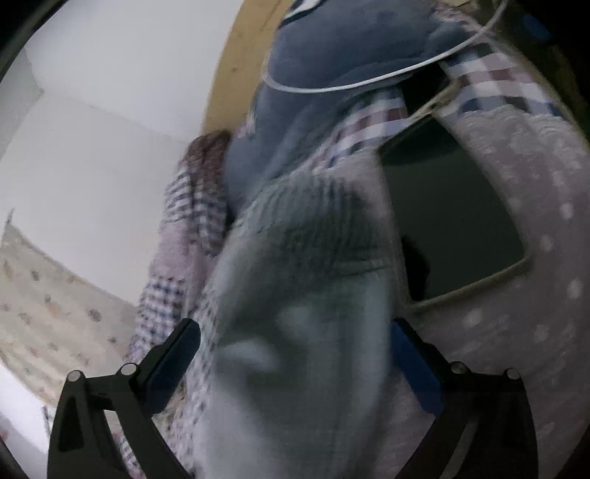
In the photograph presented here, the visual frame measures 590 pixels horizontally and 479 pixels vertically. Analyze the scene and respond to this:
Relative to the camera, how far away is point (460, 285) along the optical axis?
0.329 feet

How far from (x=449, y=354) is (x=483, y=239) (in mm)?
67

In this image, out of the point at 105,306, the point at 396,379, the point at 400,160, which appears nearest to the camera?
the point at 396,379

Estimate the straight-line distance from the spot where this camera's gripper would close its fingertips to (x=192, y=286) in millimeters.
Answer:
788

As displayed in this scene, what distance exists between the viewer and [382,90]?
237 mm

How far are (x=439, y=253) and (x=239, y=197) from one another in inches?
34.05

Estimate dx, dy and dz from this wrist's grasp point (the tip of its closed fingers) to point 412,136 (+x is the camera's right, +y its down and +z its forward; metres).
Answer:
(0.120, -0.153, 0.049)

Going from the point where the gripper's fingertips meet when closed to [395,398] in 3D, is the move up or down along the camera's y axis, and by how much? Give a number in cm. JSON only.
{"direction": "down", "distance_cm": 4.2}

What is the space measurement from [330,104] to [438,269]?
0.284m

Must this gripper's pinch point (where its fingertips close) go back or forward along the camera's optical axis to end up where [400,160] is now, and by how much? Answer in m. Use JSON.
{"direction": "forward", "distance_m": 0.051}

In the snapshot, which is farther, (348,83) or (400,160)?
(348,83)

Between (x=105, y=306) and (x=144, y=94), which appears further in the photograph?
(x=105, y=306)

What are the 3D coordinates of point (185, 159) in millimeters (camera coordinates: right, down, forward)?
(-467, -427, 865)

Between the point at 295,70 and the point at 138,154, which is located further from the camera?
the point at 138,154

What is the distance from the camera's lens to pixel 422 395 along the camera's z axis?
2.55 inches

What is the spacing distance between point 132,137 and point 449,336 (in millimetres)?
1724

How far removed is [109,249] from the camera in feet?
3.463

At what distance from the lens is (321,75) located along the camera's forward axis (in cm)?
23.6

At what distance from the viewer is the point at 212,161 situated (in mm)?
895

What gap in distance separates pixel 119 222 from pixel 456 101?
60.32 inches

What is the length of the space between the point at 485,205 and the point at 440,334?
8.3cm

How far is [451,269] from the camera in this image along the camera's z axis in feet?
0.355

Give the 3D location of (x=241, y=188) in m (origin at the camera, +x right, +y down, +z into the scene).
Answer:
(-0.195, -0.265, 0.848)

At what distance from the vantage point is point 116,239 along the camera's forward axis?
1077 mm

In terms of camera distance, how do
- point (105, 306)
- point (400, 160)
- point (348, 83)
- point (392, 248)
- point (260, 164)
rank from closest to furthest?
point (392, 248) < point (400, 160) < point (348, 83) < point (260, 164) < point (105, 306)

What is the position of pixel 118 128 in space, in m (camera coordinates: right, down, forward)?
(-1.173, -0.870, 1.025)

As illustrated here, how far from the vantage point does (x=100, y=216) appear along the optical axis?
3.355ft
